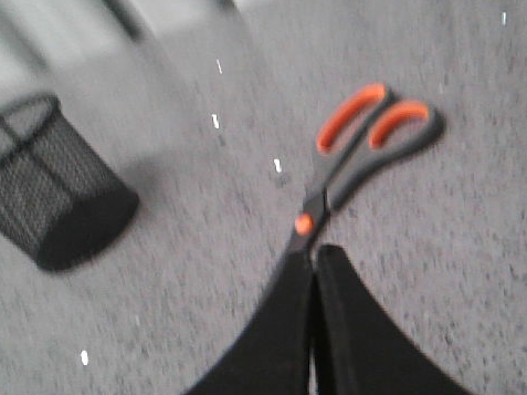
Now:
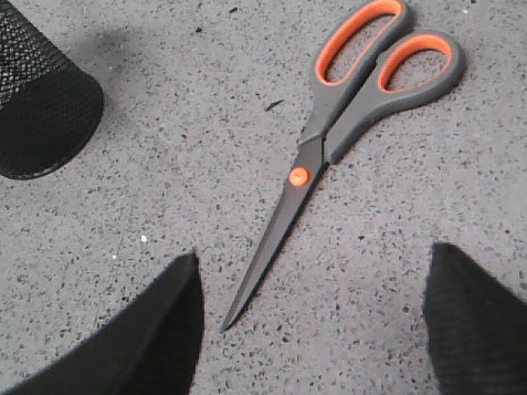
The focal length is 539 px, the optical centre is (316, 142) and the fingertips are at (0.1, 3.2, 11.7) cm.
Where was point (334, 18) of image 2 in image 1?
[333, 111]
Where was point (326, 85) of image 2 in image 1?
[326, 156]
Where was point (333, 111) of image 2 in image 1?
[331, 171]
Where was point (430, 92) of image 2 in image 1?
[412, 143]
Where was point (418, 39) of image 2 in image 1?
[399, 108]
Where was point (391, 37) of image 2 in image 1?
[378, 111]
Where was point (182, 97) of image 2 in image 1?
[205, 189]
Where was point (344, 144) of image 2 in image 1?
[342, 192]
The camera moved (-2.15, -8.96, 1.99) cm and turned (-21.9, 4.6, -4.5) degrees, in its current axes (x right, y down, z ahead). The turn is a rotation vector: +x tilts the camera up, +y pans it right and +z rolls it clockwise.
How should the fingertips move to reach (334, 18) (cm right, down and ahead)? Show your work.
Match in image 1: (333, 111)
Lens distortion: small
With the camera's turn undone = (333, 111) rotated by (21.9, -4.6, 4.5) degrees = (300, -112)
Parallax in y = -112 - 18 = -130 px
Pixels from centre = -112 - 142 = -254 px
Depth = (focal length · move down - pixels from centre · move ahead) / parallax = (539 · (-8.96) - (-254) · 1.99) / (-130) = (-4829.44 - (-505.46)) / (-130) = -4323.98 / (-130) = 33.3 cm
Right of the camera = (x - centre x) · depth / focal length = (334 - 316) · 33.3 / 539 = 1.1 cm
Down from the camera = (y - centre y) · depth / focal length = (18 - 142) · 33.3 / 539 = -7.7 cm
From the fingertips = (right, down, depth) - fingertips = (1.1, -7.7, 33.3) - (0.1, 3.2, 11.7) = (1.0, -10.9, 21.6) cm
Is that point where the fingertips would close? no
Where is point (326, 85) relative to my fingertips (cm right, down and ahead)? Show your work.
Match in image 1: (326, 156)
Lens distortion: small
With the camera's turn undone = (326, 156) rotated by (21.9, -4.6, 4.5) degrees = (289, -60)
Parallax in y = -60 - 85 = -145 px
Pixels from centre = -60 - 142 = -202 px
Depth = (focal length · move down - pixels from centre · move ahead) / parallax = (539 · (-8.96) - (-202) · 1.99) / (-145) = (-4829.44 - (-401.98)) / (-145) = -4427.46 / (-145) = 30.5 cm
Right of the camera = (x - centre x) · depth / focal length = (326 - 316) · 30.5 / 539 = 0.6 cm
Down from the camera = (y - centre y) · depth / focal length = (85 - 142) · 30.5 / 539 = -3.2 cm
From the fingertips = (right, down, depth) - fingertips = (0.6, -3.2, 30.5) - (0.1, 3.2, 11.7) = (0.5, -6.4, 18.8) cm
Is that point where the fingertips would close? no
